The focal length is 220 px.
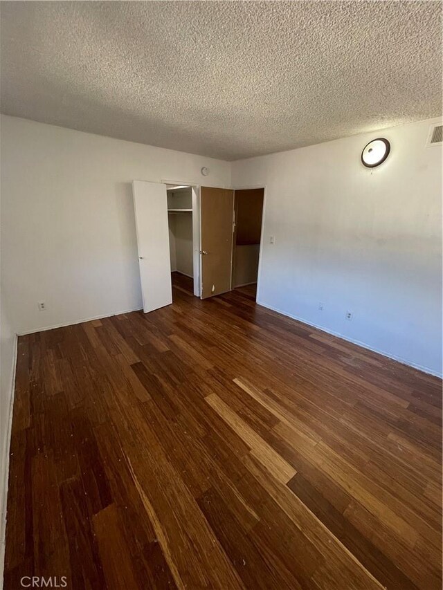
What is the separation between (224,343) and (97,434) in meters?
1.61

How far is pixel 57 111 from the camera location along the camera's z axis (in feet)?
7.18

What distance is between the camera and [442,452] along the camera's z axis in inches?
63.3

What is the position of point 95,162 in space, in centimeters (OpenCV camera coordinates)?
(-165, -173, 293)

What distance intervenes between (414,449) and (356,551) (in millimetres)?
915

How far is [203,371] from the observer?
2355 mm

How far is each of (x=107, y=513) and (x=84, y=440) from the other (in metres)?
0.55

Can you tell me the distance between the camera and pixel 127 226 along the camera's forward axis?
3.38m

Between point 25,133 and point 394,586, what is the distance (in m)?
4.48

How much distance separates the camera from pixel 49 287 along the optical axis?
2947mm

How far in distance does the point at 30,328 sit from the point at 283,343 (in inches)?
131

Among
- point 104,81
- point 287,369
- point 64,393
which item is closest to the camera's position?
point 104,81

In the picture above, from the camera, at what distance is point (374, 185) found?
2.55 metres

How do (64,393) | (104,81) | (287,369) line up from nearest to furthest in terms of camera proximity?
(104,81) → (64,393) → (287,369)

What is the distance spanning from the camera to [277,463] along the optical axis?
1.49 metres

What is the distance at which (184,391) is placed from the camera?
2.07 m

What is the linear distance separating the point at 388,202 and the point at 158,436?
10.5 ft

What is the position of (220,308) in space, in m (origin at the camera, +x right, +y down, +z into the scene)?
(-0.02, 0.23, 3.97)

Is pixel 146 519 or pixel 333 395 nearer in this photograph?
pixel 146 519

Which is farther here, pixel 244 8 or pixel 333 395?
pixel 333 395

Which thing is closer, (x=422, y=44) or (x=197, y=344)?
(x=422, y=44)

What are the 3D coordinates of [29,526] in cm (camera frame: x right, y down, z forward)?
(-99, 119, 115)

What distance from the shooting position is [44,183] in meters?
2.66
